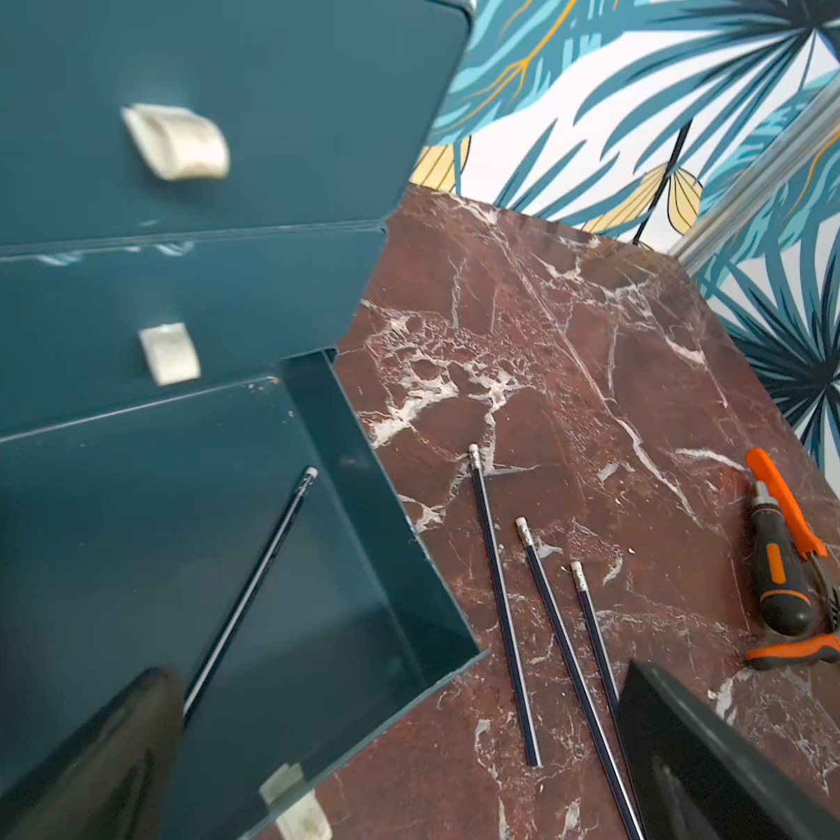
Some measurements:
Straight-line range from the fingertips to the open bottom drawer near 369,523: 17 cm.
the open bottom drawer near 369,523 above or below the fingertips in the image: Above.
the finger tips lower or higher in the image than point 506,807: Higher.
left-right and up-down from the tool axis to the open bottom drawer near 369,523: Left by 2 cm, down by 8 cm.
